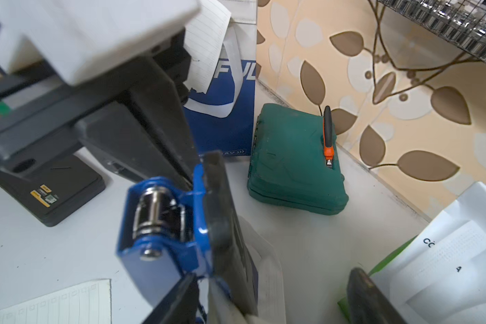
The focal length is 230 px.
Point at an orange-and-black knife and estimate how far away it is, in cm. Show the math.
Pixel: (327, 130)
Opposite edges: (327, 105), (329, 167)
Span in pixels = √((329 − 327)² + (167 − 105)²) = 62 px
Physical span ≈ 12.7 cm
Distance = focal length × physical span / span in pixels = 230 × 12.7 / 62 = 47.1 cm
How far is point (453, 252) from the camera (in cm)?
23.4
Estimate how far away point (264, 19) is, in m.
0.652
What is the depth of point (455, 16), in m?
0.277
